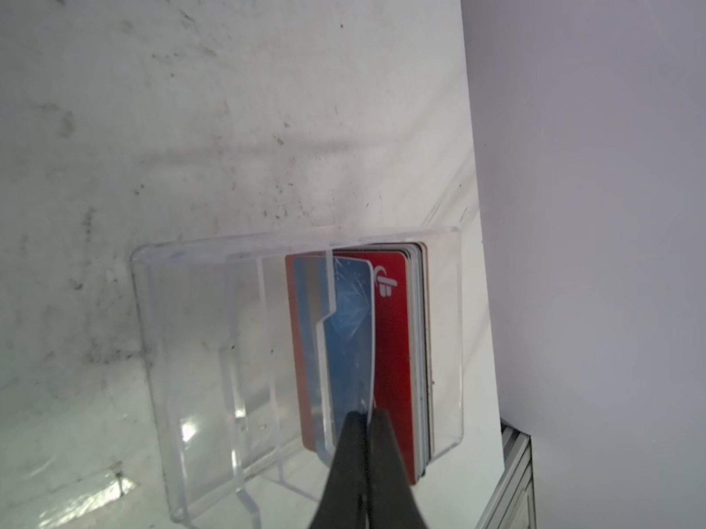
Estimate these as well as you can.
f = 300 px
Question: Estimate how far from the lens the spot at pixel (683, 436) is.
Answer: 0.298 metres.

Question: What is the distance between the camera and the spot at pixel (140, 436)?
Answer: 0.117 metres.

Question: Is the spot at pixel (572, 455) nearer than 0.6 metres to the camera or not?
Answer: Yes.

